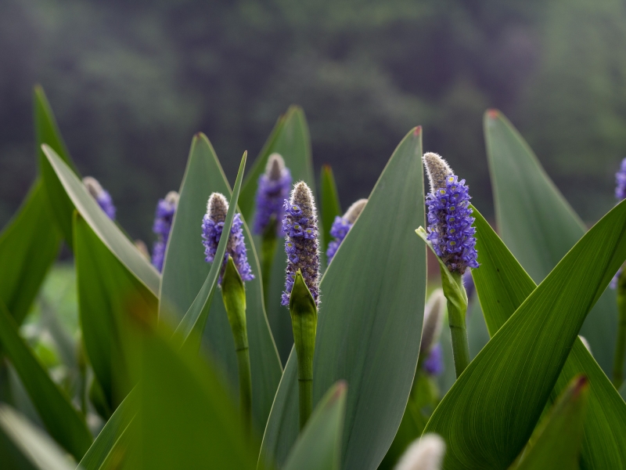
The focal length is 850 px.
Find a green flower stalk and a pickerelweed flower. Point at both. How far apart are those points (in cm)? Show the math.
Green flower stalk: at (451, 247), depth ≈ 50.4 cm
Pickerelweed flower: at (301, 240), depth ≈ 50.8 cm
Difference in the image plane ≈ 8.9 cm
Depth difference = 50.8 − 50.4 = 0.4 cm
Straight-line distance = √(difference in the image plane² + depth difference²) = √(8.9² + 0.4²) = 8.9 cm
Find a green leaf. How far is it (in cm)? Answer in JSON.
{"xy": [197, 270], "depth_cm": 65.7}
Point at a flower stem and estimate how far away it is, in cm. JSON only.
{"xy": [239, 336], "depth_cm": 53.1}
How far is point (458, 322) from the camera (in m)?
0.505
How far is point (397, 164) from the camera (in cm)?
58.5
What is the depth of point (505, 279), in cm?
55.4
